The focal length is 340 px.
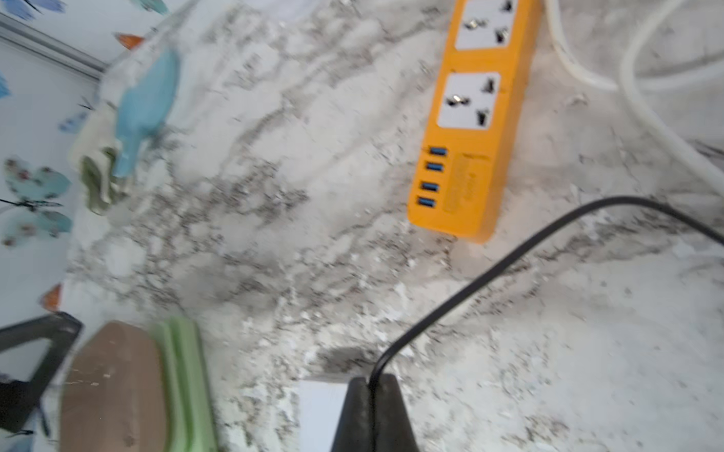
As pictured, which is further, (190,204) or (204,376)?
(190,204)

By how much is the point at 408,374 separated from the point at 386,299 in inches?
1.90

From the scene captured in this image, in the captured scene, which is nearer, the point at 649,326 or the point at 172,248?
the point at 649,326

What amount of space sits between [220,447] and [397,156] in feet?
0.940

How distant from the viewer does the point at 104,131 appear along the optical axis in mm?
544

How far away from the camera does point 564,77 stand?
0.682 feet

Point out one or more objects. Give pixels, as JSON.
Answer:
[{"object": "thin black cable", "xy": [507, 259]}]

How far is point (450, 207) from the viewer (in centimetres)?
20.4

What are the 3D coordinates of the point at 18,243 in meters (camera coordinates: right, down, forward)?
(-0.586, 0.025, 0.591)

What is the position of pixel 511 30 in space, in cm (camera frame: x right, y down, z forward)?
(8.9, -10.9, 19.8)

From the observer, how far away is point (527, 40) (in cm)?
20.1

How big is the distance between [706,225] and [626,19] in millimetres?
117

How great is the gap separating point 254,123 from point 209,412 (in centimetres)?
26.8

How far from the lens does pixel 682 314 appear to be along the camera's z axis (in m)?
0.167

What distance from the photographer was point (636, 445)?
0.559 ft

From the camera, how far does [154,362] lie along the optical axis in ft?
1.025

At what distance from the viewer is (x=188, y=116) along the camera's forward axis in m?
0.449

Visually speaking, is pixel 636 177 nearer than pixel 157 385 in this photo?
Yes
